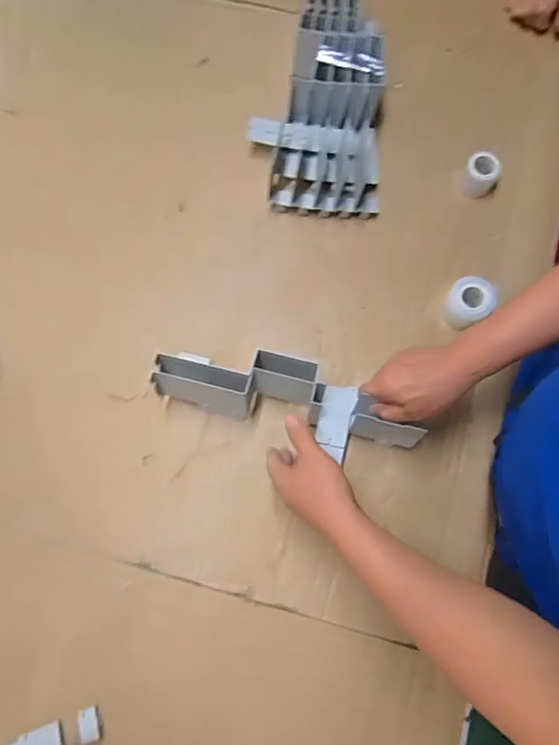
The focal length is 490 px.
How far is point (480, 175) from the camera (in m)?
0.663
